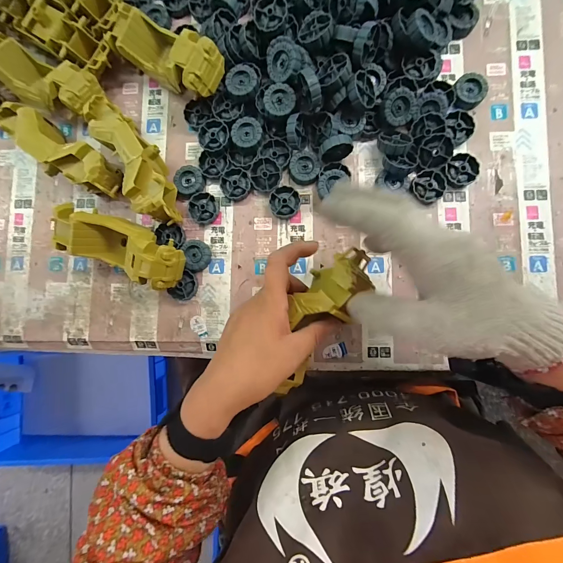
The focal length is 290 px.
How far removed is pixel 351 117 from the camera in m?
0.350

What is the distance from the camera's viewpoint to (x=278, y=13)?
0.336 m

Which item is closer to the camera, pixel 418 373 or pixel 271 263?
pixel 271 263

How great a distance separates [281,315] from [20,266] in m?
0.398

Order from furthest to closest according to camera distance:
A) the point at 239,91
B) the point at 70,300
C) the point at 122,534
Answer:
the point at 70,300 > the point at 239,91 > the point at 122,534

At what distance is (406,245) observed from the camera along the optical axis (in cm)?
20.5

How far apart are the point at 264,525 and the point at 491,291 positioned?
0.230 metres

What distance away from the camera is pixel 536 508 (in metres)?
0.180

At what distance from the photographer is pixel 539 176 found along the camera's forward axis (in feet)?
1.177

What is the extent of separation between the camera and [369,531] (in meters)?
0.195

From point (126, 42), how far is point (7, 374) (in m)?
1.257

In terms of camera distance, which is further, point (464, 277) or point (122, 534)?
point (122, 534)

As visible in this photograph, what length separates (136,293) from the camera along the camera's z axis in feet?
1.236

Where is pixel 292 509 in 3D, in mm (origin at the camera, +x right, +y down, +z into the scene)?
(8, 169, 212)

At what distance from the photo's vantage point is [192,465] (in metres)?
0.244

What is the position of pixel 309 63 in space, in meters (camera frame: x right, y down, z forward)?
(0.032, -0.250, 0.337)

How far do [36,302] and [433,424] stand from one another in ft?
1.646

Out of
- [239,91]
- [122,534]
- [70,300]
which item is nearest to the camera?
[122,534]

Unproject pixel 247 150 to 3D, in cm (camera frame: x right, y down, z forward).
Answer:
(-4.3, -16.4, 36.4)

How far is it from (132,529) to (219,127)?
417 mm

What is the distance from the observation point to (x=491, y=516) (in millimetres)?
181

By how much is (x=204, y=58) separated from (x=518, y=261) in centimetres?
43.4

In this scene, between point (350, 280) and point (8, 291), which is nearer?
point (350, 280)
